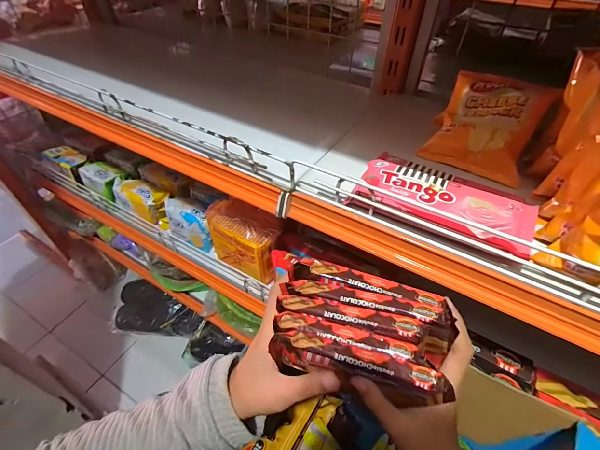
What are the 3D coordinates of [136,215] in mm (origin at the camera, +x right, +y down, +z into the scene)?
(-364, -22, 697)

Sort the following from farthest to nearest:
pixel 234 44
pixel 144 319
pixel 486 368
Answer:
pixel 144 319, pixel 234 44, pixel 486 368

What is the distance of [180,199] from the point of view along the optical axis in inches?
26.77

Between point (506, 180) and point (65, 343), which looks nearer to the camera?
point (506, 180)

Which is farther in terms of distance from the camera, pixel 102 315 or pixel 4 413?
pixel 102 315

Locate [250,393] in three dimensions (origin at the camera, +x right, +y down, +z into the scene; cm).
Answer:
(-4.3, 14.6, 27.1)

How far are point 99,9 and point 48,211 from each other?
643 millimetres

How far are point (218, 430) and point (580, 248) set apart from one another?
334 millimetres

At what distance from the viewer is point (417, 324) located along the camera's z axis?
234mm

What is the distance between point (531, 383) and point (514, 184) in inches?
10.93

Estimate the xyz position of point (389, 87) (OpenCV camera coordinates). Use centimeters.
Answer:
(16.5, -25.2, 57.5)

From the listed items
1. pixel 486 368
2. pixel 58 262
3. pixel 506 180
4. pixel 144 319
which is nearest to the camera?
pixel 506 180

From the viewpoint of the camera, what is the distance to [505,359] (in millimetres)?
449

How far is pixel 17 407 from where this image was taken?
623mm

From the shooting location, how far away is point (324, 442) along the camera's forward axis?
1.653 ft

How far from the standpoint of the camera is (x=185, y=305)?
1.017 m

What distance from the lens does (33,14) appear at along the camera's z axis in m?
0.974

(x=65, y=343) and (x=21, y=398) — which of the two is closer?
(x=21, y=398)

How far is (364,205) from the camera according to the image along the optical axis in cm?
32.9

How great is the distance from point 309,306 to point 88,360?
4.477 ft

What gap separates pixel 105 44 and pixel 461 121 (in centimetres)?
113.4

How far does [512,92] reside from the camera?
0.395 meters

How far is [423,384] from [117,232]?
95.8 centimetres
